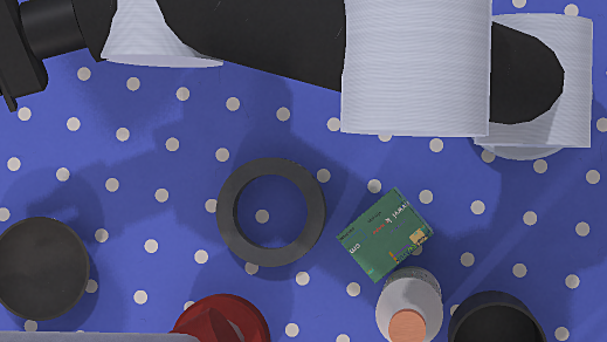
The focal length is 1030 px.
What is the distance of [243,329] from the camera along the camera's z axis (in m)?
1.040

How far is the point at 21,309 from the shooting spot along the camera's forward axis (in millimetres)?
1080

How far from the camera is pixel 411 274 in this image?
96.6cm

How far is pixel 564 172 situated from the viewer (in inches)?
40.77

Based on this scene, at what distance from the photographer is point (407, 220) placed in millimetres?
971

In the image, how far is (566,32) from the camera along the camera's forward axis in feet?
2.845

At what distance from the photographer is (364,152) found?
3.478 feet

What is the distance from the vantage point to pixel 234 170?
107.6cm

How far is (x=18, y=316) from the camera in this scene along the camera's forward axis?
1104 mm
